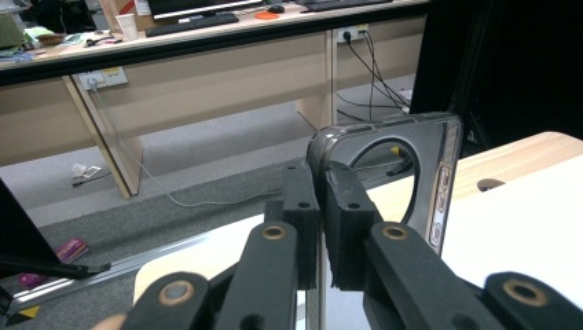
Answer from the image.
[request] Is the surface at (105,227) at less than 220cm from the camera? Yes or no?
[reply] yes
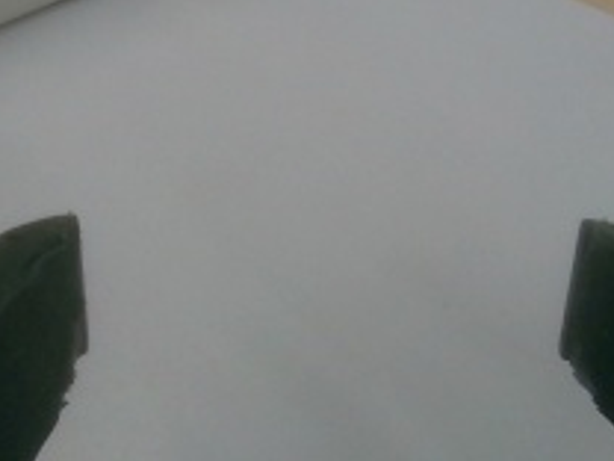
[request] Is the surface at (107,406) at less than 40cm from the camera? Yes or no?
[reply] yes
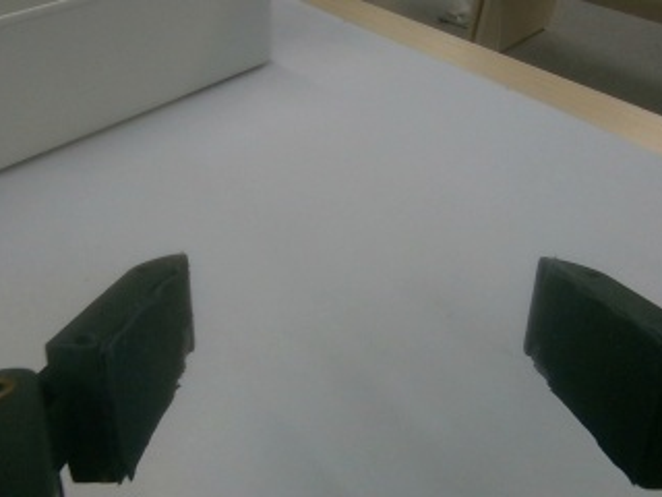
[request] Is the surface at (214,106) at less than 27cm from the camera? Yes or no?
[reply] no
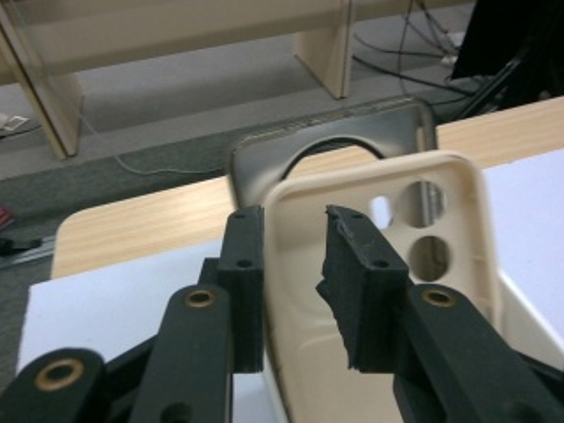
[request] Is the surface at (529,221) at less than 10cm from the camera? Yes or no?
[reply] no
